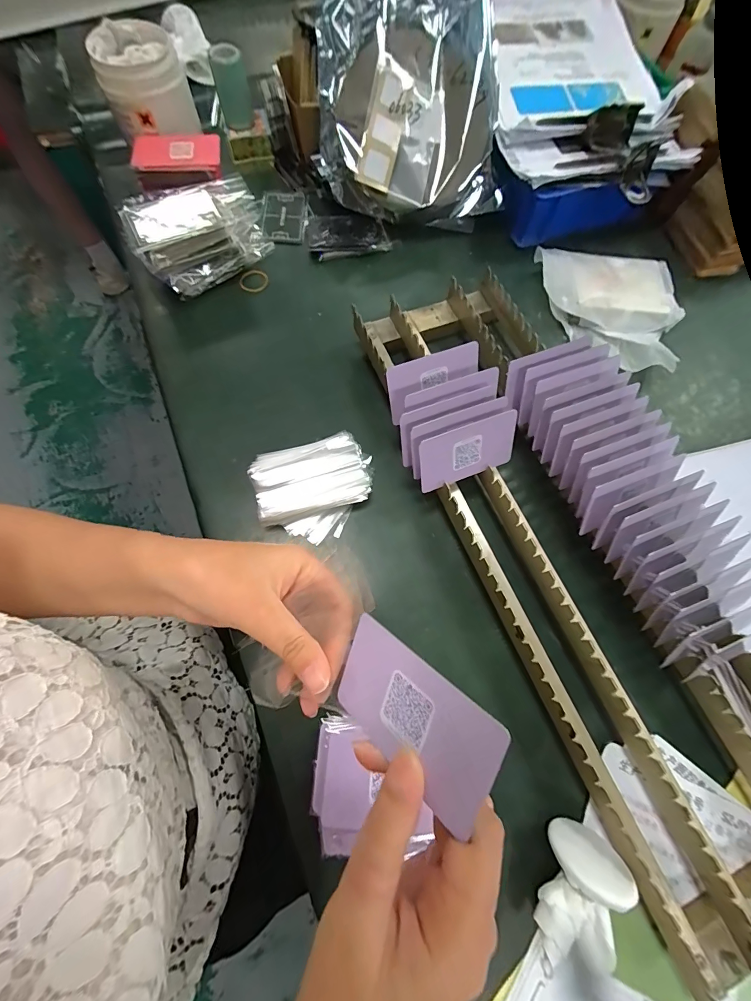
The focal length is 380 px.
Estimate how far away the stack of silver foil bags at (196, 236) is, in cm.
42.2
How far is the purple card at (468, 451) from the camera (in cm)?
30.9
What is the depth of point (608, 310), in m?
0.40
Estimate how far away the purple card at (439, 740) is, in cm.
17.1
